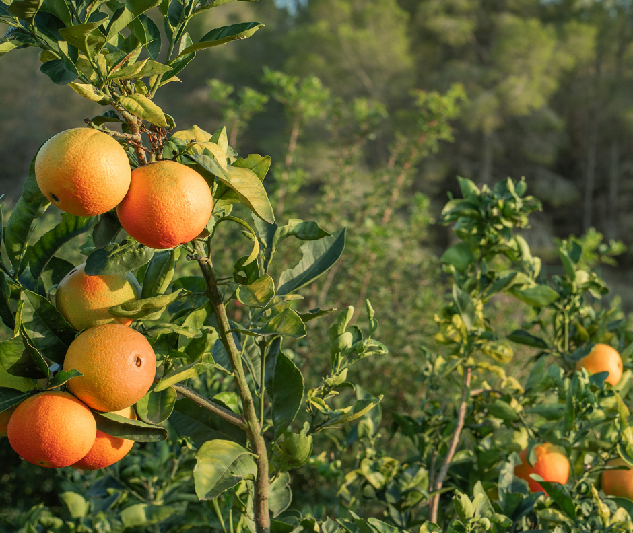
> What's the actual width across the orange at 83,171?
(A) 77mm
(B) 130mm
A
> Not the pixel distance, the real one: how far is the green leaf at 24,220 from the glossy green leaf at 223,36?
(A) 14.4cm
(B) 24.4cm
B
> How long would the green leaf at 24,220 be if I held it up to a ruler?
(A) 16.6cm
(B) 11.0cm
B
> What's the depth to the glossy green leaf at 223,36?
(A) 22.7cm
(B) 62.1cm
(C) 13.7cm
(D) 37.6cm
B
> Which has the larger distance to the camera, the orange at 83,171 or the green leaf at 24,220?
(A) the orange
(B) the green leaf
B
